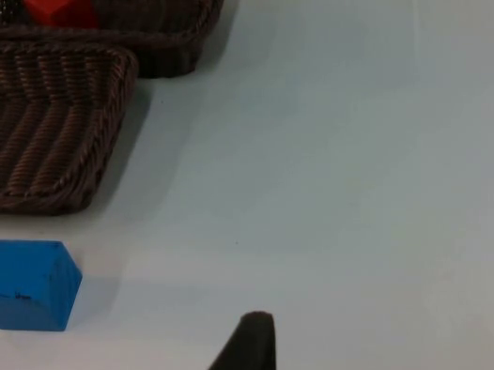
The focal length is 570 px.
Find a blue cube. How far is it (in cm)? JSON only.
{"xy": [40, 276], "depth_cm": 40.5}
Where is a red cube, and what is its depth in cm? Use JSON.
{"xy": [59, 4], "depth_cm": 59.1}
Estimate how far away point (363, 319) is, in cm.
42.6
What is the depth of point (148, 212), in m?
0.500
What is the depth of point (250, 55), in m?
0.638
